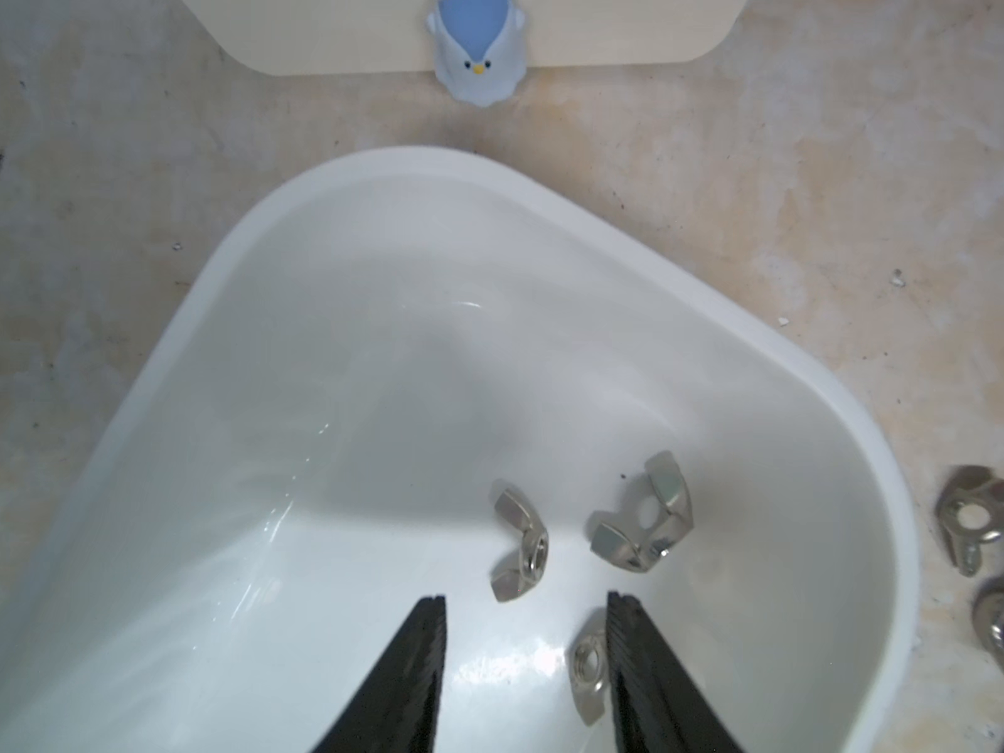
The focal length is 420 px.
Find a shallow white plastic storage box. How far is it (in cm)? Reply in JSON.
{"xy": [406, 163], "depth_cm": 8.7}
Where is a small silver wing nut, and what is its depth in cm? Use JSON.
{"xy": [588, 671], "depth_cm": 14.3}
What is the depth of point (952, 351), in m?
0.155
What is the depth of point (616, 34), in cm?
13.9
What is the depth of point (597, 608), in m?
0.146
